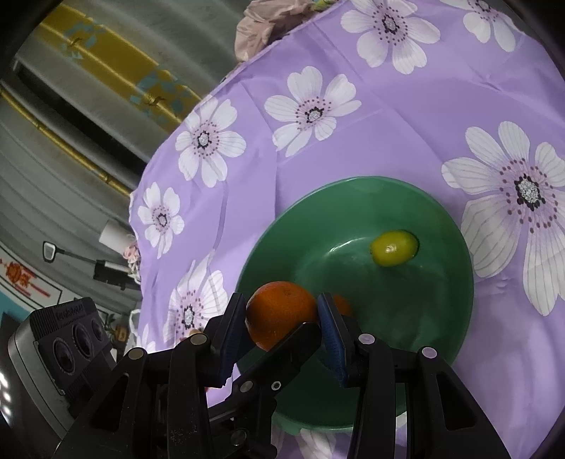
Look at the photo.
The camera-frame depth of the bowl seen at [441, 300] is fourteen centimetres.
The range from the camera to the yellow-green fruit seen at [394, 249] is eighteen centimetres.
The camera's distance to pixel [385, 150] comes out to twenty-seven centimetres.
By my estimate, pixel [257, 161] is fifty-one centimetres from the camera.
